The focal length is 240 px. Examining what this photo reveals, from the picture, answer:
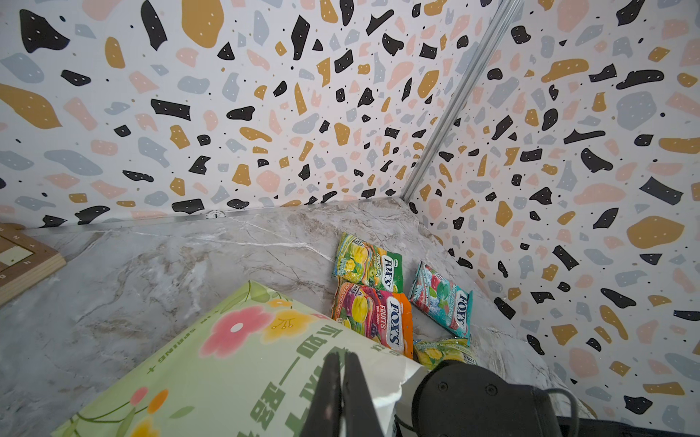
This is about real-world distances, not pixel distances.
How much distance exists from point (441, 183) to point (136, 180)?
2.488 ft

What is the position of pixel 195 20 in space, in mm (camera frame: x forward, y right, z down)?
(340, -210, -270)

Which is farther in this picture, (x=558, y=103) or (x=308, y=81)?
(x=558, y=103)

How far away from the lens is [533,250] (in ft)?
1.98

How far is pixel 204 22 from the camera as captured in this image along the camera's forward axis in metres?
0.35

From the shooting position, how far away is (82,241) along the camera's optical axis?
40.0 centimetres

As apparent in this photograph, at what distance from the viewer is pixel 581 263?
0.54 meters

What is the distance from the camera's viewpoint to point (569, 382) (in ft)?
1.88

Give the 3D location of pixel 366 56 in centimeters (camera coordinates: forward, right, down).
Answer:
(49.4, 4.1, -32.5)

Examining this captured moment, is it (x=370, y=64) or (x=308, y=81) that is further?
(x=370, y=64)

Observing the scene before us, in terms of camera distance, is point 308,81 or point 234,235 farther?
point 234,235

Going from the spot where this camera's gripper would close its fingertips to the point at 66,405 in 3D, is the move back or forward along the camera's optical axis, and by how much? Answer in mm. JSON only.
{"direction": "forward", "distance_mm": 180}

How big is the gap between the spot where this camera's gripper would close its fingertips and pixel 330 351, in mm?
87

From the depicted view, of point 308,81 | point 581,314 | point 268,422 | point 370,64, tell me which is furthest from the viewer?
point 581,314

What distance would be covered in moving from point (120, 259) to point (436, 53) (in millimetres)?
739

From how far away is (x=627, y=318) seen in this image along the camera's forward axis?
490mm

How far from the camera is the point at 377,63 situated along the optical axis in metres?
0.52

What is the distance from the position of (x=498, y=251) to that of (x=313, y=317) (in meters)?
0.63

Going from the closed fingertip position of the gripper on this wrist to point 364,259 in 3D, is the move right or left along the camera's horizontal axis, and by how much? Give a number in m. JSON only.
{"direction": "right", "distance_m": 0.039}

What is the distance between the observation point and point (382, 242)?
650 mm

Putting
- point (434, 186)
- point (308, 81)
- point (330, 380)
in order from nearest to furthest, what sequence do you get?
point (330, 380) < point (308, 81) < point (434, 186)

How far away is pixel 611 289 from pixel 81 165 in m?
0.99

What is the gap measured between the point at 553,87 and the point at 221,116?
696mm

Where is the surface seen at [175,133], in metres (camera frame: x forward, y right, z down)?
(0.417, -0.291, -0.151)

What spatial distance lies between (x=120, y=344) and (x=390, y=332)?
40.4 cm

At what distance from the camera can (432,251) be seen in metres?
0.69

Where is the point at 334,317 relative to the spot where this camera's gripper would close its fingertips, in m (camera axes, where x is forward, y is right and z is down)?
(0.339, -0.021, 0.099)
